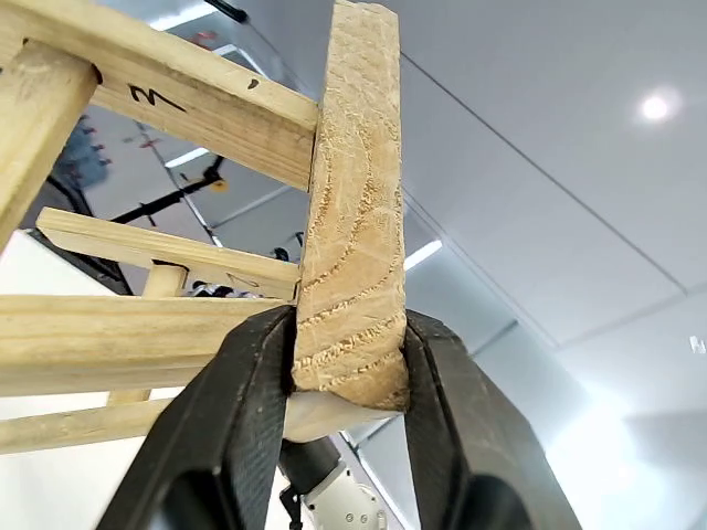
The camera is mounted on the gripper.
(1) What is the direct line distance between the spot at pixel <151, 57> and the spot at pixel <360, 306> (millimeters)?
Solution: Roughly 102 millimeters.
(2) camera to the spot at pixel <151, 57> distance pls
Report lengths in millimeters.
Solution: Roughly 104 millimeters.
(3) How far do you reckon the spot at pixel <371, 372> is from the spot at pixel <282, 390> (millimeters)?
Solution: Roughly 22 millimeters.
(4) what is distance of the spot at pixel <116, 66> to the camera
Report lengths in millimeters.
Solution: Roughly 107 millimeters.
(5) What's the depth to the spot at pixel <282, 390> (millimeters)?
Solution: Roughly 79 millimeters.
